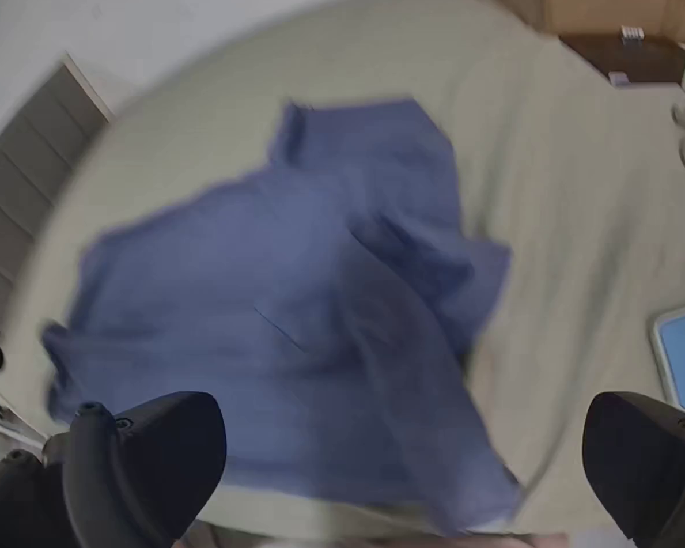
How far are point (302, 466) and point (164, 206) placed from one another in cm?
45.0

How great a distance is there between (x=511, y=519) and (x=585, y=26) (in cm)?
66.0

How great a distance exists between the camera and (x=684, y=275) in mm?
159

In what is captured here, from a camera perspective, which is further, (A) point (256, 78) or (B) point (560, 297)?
(A) point (256, 78)

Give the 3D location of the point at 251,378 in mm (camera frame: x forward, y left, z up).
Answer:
(272, 81, -91)

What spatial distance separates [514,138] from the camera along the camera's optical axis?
0.290m

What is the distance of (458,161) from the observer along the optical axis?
30.3cm

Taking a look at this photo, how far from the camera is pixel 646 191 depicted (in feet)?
0.661

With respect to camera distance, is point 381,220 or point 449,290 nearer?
point 449,290

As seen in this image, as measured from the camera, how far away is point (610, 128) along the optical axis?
0.807 ft

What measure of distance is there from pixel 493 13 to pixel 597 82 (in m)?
0.333

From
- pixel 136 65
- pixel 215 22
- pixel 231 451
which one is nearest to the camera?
pixel 231 451

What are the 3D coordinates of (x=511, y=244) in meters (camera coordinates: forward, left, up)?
(0.240, -0.136, 0.022)

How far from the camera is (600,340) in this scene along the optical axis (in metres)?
0.177

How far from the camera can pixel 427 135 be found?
12.50 inches

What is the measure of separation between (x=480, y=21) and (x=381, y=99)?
1.047 ft

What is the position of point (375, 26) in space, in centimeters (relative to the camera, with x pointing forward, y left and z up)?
(57.8, -5.0, 54.0)

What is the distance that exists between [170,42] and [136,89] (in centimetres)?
28.9

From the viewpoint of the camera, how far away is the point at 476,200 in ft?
0.894

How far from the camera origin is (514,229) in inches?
9.64

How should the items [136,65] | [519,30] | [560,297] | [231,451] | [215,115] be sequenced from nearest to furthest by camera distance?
1. [560,297]
2. [231,451]
3. [519,30]
4. [215,115]
5. [136,65]

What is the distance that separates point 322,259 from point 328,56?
1.613ft

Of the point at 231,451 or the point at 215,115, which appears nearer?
the point at 231,451
